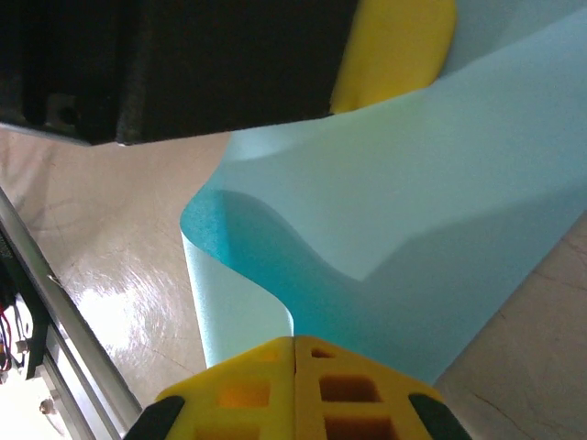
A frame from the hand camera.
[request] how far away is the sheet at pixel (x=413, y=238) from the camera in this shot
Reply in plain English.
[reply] The depth of the sheet at pixel (x=413, y=238) is 9.3 cm.
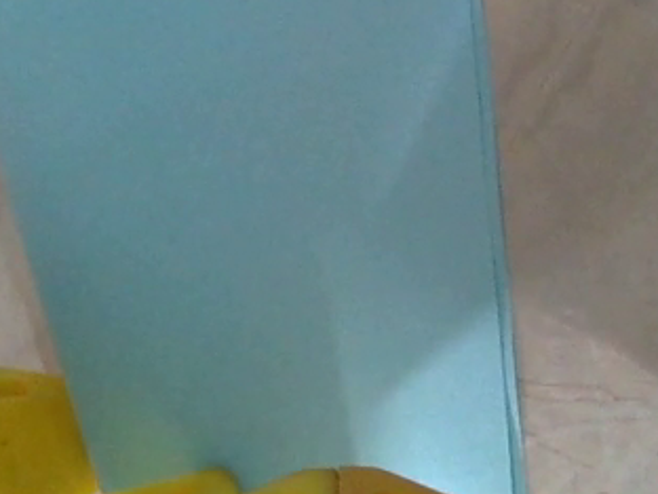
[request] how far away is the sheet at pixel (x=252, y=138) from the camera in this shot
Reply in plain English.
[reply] The depth of the sheet at pixel (x=252, y=138) is 13.0 cm.
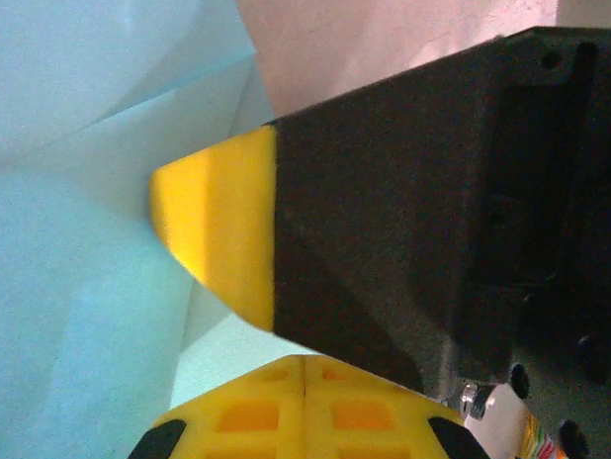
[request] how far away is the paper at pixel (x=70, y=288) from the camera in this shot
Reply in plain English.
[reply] The depth of the paper at pixel (x=70, y=288) is 7.8 cm.
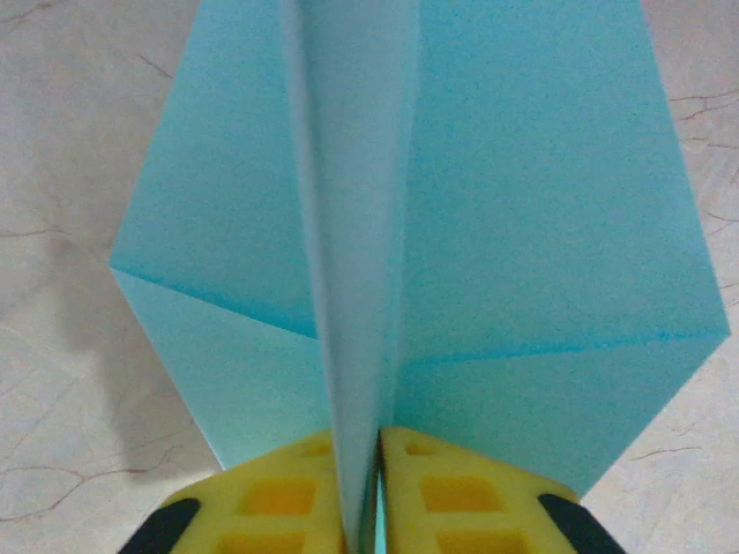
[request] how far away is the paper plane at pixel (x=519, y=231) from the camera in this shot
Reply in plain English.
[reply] The depth of the paper plane at pixel (x=519, y=231) is 8.7 cm.
